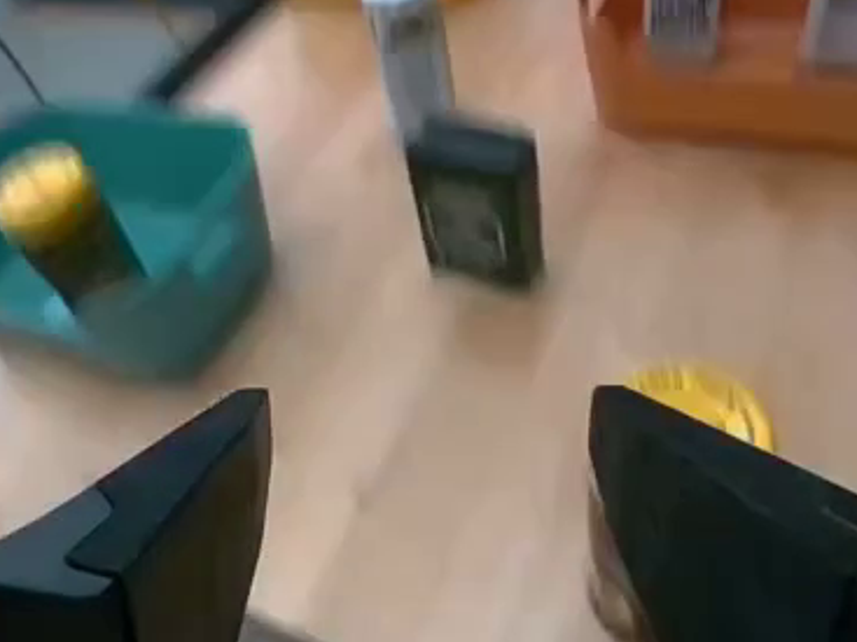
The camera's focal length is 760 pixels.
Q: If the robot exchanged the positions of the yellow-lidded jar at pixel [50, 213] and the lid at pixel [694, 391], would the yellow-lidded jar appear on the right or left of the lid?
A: right
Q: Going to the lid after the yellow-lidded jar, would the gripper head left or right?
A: right
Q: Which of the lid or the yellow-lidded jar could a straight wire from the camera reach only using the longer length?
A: the yellow-lidded jar
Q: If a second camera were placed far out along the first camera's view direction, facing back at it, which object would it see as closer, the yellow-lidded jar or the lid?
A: the yellow-lidded jar
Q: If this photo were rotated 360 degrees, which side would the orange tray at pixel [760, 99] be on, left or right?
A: right
